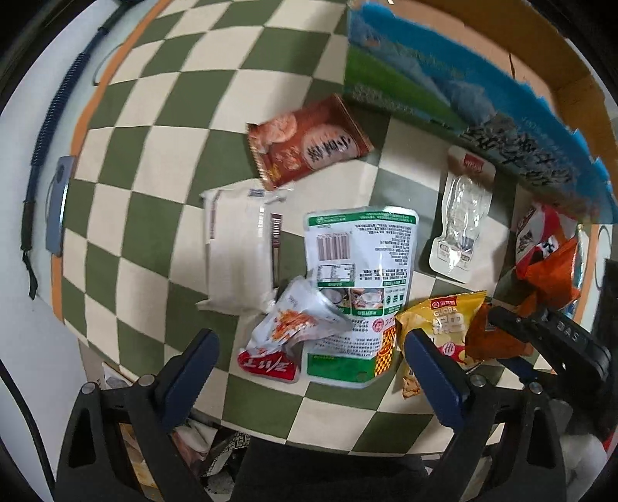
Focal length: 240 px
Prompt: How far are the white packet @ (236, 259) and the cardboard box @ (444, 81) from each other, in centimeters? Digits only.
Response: 18.6

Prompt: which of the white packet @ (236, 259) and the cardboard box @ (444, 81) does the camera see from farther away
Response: white packet

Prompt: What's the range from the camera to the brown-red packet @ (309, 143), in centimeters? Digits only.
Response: 16.8

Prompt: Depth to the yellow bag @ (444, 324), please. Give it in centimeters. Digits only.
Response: 16.8

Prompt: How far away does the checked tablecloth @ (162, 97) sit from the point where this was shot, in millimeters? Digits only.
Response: 173

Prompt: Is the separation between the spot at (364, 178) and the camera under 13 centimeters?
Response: No.

